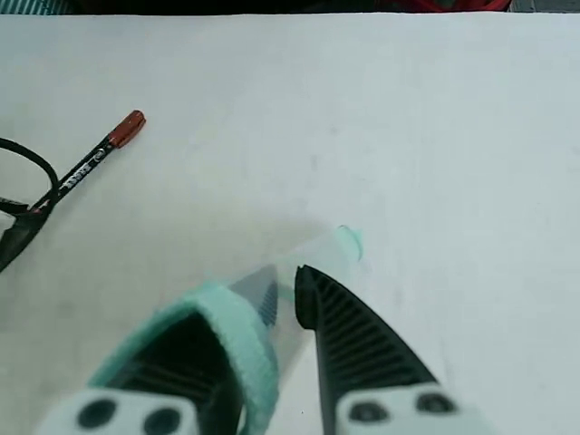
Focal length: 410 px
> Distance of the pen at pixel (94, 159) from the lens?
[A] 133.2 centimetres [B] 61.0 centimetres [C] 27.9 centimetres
[C]
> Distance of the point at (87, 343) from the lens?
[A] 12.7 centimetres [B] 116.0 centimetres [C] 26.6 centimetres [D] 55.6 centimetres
[C]
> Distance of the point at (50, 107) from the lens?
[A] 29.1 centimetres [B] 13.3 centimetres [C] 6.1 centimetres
[A]
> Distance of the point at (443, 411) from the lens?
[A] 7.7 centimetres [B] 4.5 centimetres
[A]
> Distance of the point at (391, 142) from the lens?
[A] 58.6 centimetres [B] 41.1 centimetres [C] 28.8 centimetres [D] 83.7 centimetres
[C]
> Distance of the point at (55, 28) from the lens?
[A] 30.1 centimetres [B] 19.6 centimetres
[A]
